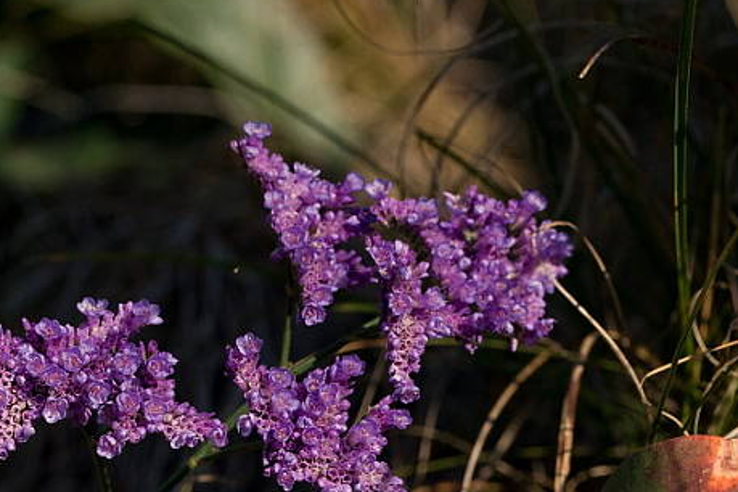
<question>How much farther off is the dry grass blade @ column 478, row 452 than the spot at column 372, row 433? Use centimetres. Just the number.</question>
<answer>11.7</answer>
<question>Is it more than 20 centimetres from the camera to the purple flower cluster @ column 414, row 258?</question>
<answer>yep</answer>
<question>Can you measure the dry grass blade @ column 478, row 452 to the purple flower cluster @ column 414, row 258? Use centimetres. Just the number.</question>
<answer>10.9</answer>
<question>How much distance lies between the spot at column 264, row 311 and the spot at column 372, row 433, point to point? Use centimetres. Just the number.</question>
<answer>30.4</answer>
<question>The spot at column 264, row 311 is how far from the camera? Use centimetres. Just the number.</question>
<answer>66.1</answer>
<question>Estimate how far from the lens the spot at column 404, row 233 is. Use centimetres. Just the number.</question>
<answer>39.0</answer>
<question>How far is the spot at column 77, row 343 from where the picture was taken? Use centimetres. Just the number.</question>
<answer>36.4</answer>
